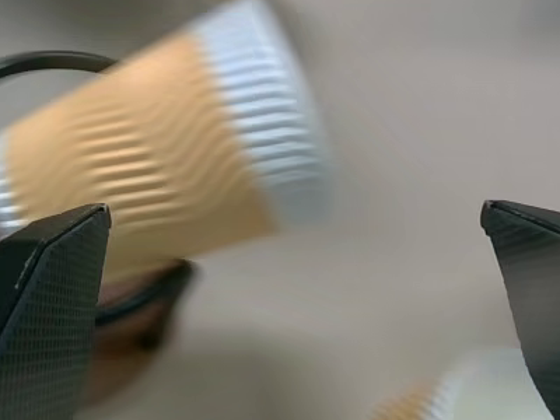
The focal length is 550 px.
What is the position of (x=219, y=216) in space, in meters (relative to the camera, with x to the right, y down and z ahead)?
(-0.016, 0.002, 0.147)

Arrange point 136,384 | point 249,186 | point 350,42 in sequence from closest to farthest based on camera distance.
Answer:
point 249,186, point 136,384, point 350,42

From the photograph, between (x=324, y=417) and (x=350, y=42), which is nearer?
(x=324, y=417)

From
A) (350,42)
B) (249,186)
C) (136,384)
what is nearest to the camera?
(249,186)

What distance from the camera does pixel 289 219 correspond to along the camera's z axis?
14.7 centimetres

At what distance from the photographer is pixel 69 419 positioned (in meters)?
0.081

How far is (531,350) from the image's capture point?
0.091 metres

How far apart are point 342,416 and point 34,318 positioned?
239 mm

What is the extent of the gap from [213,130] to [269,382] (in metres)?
0.173

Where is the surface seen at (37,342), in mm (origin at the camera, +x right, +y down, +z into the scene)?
(-31, 17, 69)

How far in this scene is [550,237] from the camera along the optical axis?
0.278 feet

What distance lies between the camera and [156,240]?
15.4 cm

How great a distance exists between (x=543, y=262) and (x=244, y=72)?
8.1 cm

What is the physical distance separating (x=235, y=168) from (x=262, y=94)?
20mm

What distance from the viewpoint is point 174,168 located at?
0.468 feet

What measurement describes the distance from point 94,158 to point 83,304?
69 mm

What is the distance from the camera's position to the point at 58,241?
7.8cm

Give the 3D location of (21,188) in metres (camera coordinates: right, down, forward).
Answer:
(-0.076, -0.006, 0.158)

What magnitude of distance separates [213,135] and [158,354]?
0.156 m

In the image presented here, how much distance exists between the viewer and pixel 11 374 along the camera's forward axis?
0.207 ft

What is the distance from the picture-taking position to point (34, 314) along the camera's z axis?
0.226 feet

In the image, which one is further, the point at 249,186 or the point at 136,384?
the point at 136,384
